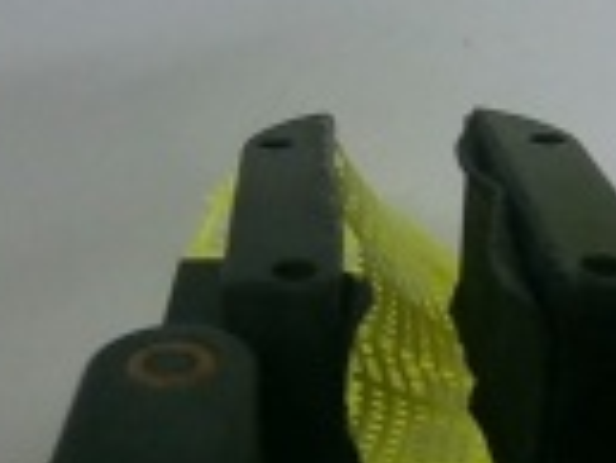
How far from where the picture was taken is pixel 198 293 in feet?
0.305

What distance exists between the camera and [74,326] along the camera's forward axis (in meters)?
0.149

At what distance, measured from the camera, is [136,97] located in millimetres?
147

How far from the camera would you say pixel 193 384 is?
75 mm

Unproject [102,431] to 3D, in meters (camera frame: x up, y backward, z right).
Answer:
(-0.013, -0.069, -0.014)

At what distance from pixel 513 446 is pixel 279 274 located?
0.026 metres

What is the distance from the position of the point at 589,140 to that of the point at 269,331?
0.274ft

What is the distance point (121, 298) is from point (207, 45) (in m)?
0.038

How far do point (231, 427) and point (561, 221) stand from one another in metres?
0.034

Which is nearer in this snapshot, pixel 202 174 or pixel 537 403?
pixel 537 403

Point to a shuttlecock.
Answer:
[393, 389]

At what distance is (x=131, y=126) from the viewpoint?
0.147 m

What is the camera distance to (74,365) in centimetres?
14.9

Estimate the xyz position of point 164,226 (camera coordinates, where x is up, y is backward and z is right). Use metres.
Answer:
(0.001, -0.148, -0.020)

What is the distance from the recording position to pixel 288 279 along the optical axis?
0.276 ft

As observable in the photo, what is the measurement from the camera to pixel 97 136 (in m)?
0.147
